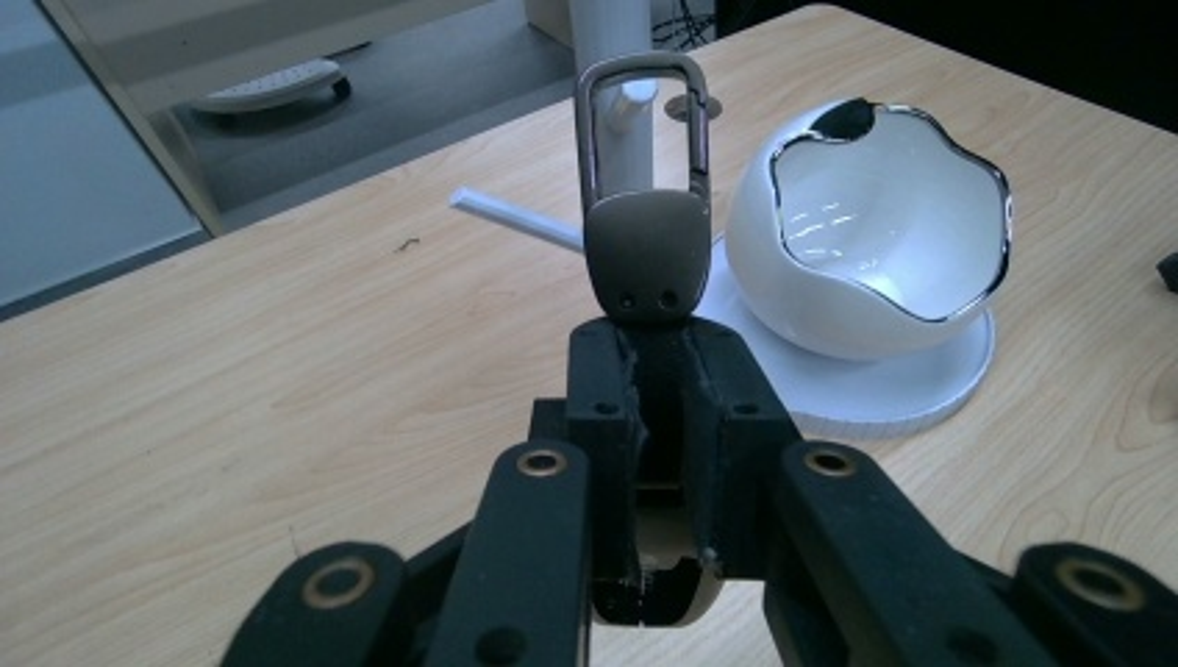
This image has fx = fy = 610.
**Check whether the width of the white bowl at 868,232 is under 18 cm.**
yes

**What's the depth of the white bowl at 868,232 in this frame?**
The distance from the camera to the white bowl at 868,232 is 347 mm.

